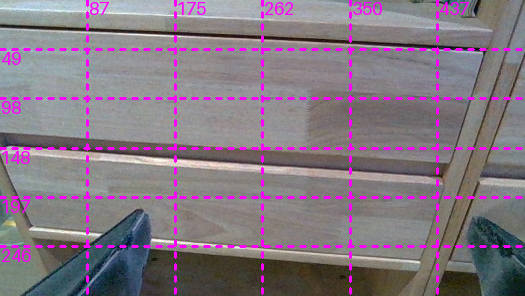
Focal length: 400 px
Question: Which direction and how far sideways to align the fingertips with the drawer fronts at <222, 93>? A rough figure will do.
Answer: left: 0.06 meters

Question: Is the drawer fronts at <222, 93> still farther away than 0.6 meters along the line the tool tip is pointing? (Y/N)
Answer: N

